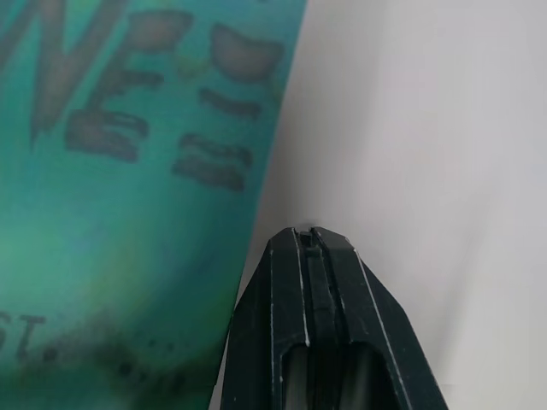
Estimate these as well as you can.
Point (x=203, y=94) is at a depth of 79 millimetres.
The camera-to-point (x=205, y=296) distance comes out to 72 millimetres.
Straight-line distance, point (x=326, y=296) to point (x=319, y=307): 3 millimetres.
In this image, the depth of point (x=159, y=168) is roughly 75 millimetres.
